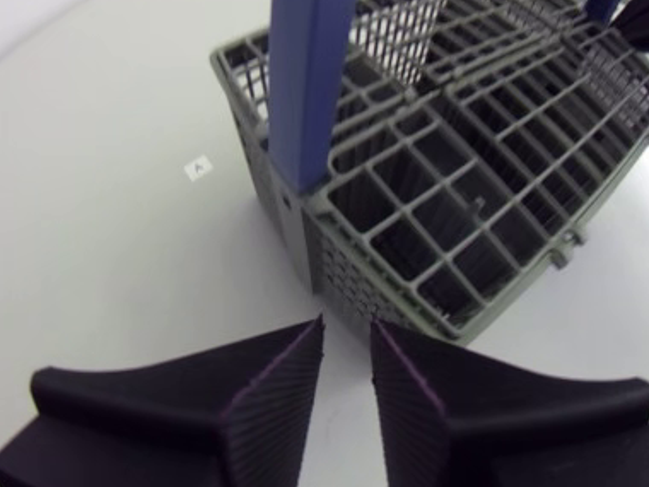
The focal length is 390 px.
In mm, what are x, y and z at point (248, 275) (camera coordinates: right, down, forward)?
(-47, 20, 234)

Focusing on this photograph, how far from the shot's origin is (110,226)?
0.246 m

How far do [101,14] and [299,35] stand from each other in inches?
17.19

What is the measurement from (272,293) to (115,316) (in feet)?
0.350

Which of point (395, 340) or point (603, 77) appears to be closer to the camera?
point (395, 340)

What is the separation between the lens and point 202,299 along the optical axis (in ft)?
0.748

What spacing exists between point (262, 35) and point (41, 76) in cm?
33.6

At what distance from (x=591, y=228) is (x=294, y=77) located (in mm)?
261

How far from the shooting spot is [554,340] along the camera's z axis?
0.706 feet

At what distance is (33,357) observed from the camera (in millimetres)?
209

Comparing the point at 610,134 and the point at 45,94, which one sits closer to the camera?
the point at 610,134

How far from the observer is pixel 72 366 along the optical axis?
0.209m

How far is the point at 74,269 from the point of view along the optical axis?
234mm

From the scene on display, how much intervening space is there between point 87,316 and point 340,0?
241 mm

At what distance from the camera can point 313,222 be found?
0.484ft

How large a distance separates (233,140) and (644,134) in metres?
0.262

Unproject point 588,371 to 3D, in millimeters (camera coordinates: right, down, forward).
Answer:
(174, 89, 205)

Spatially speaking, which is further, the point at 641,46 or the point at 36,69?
the point at 36,69

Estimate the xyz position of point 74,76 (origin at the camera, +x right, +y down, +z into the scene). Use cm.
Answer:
(-26.1, -16.6, 31.0)

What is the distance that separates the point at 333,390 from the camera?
0.682 feet

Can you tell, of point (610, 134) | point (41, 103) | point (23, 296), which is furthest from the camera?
point (41, 103)

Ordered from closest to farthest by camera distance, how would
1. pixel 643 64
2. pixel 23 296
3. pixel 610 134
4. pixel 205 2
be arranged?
pixel 610 134
pixel 643 64
pixel 23 296
pixel 205 2

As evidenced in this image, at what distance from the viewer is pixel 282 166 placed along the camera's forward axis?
5.39 inches
